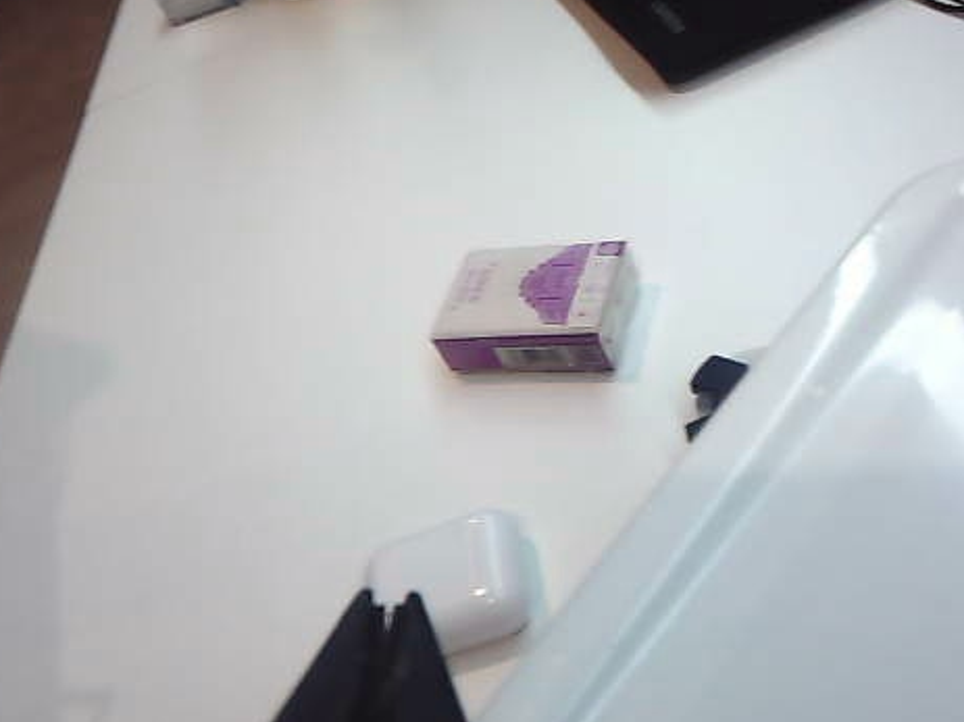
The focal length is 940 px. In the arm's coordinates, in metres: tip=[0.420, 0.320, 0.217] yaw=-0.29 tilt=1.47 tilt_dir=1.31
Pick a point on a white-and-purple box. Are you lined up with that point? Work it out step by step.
White-and-purple box: pixel (540, 306)
Going straight down, the gripper lands: below the image
Gap right in the image ~ -0.020 m
Gap up in the image ~ 0.236 m
Image right, in the arm's axes = (cos(yaw), sin(yaw)) = (cos(-0.29), sin(-0.29)) = (0.958, -0.286)
Image up, in the arm's axes = (-sin(yaw), cos(yaw)) = (0.286, 0.958)
Move = gap right * image right + gap up * image up = -0.020 * (0.958, -0.286) + 0.236 * (0.286, 0.958) = (0.048, 0.232) m
Goal = tip + move = (0.420, 0.320) + (0.048, 0.232) = (0.468, 0.552) m
Distance to move = sqrt(0.048**2 + 0.232**2) = 0.237 m
Lined up (within 0.02 m)? 0.237 >= 0.02, so no
